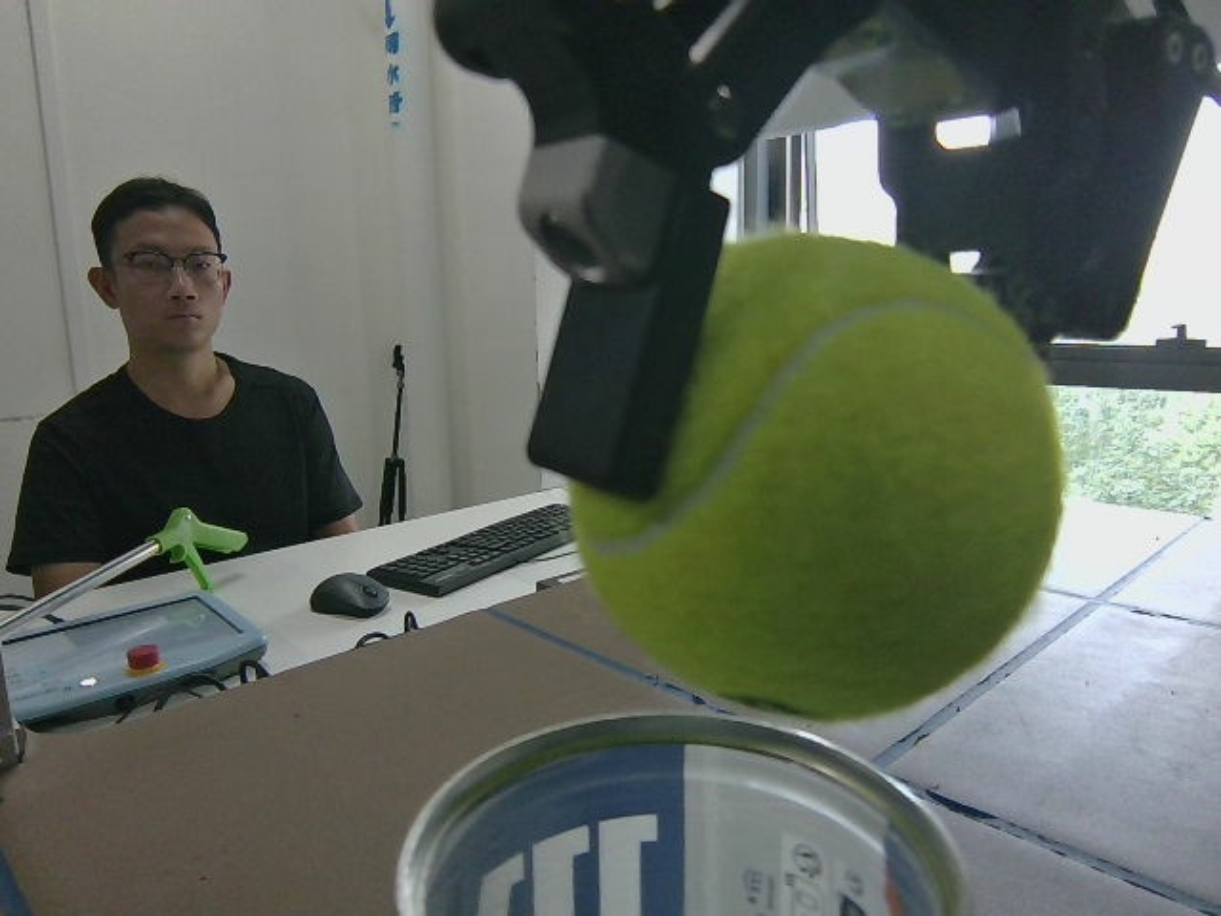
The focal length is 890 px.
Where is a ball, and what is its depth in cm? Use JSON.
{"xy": [846, 533], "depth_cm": 15.0}
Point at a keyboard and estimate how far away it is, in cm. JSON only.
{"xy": [455, 563], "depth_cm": 125.1}
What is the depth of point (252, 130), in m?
2.489
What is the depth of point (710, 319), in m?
0.155
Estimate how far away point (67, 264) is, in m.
2.227
